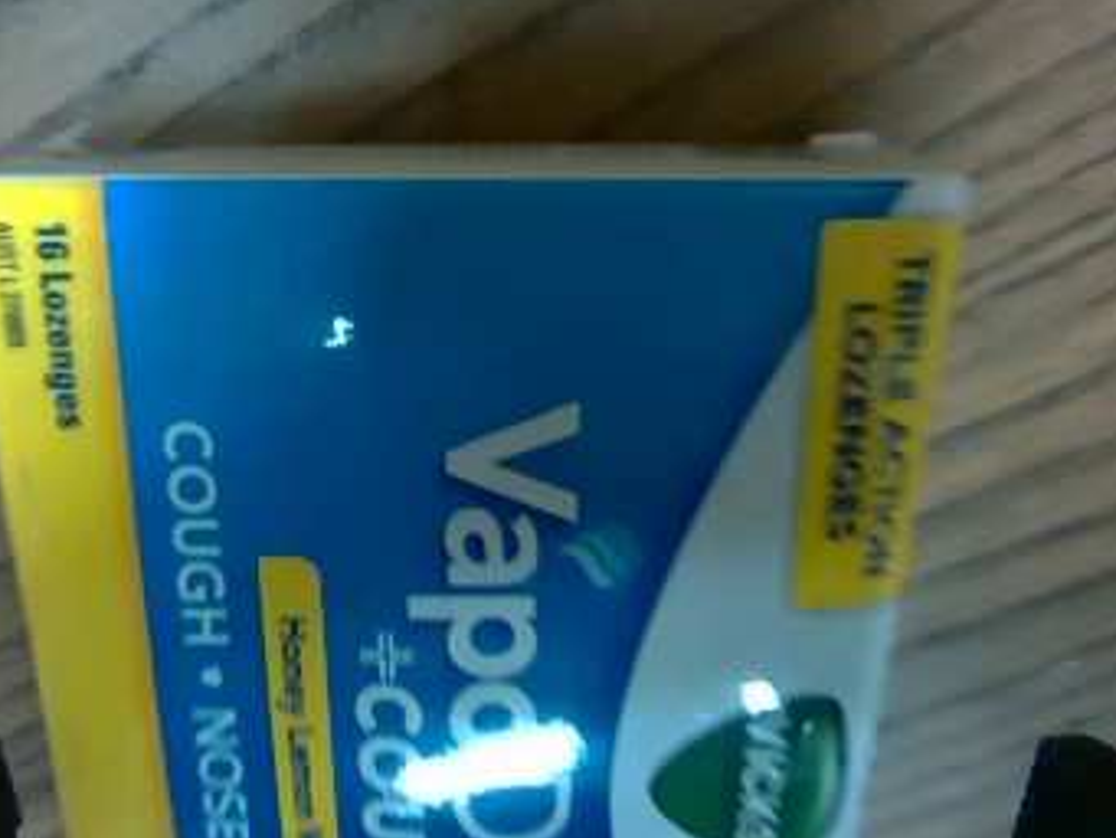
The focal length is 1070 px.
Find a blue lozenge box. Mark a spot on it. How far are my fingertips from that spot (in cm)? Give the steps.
Where the fingertips would meet: at (498, 797), depth: about 9.5 cm
Blue lozenge box: at (463, 414), depth: about 8.8 cm
Forward = object depth - fingertip depth = 8.8 - 9.5 = -0.7 cm
Right of the fingertips: about -0.3 cm
Down from the fingertips: about -3.4 cm
Straight-line distance = sqrt(forward^2 + right^2 + down^2) = sqrt((-0.7)^2 + (-0.3)^2 + (-3.4)^2) = 3.5 cm
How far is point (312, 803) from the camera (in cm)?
10.1
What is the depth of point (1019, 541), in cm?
12.6
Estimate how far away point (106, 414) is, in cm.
8.8
